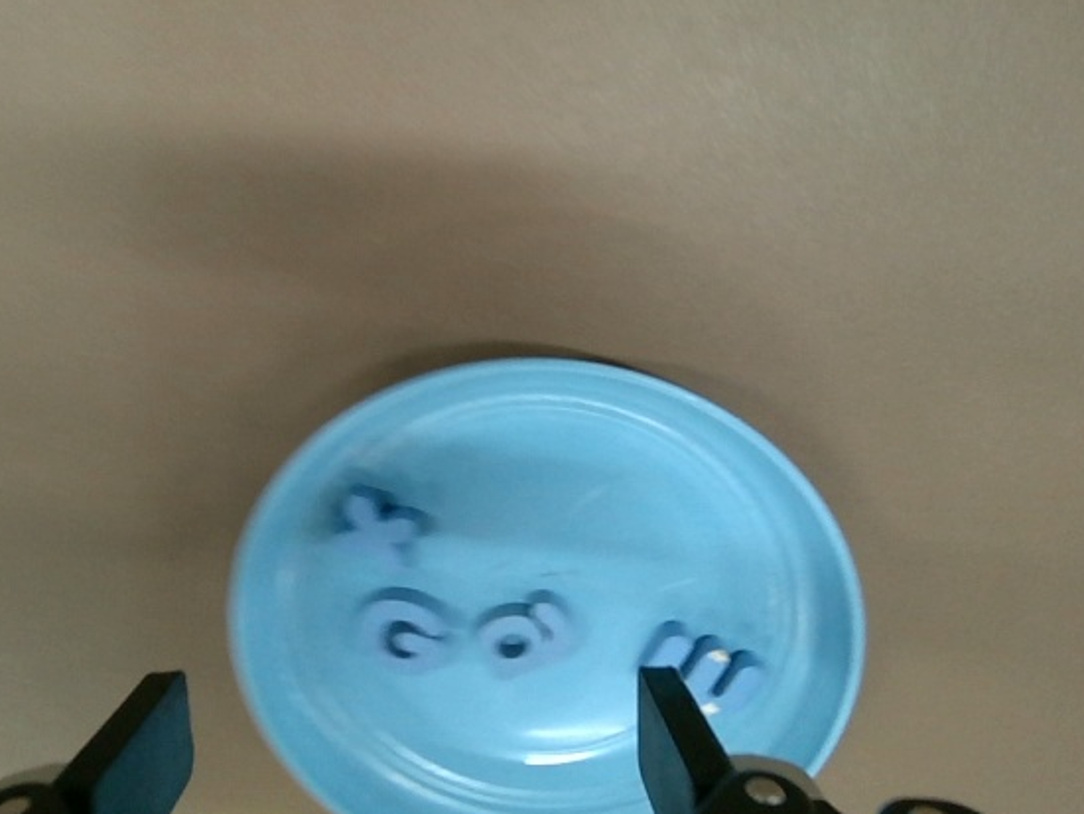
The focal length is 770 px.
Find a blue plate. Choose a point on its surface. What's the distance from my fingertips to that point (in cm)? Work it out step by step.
Where the fingertips would meet: pixel (413, 683), depth: about 16.4 cm
Blue plate: pixel (505, 535), depth: about 25.2 cm
Forward = object depth - fingertip depth = 25.2 - 16.4 = 8.8 cm
Right of the fingertips: about 2.5 cm
Down from the fingertips: about -1.7 cm
Distance = sqrt(forward^2 + right^2 + down^2) = sqrt(8.8^2 + 2.5^2 + (-1.7)^2) = 9.3 cm
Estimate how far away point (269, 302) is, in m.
0.239
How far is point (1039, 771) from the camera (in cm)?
26.2
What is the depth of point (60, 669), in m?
0.294
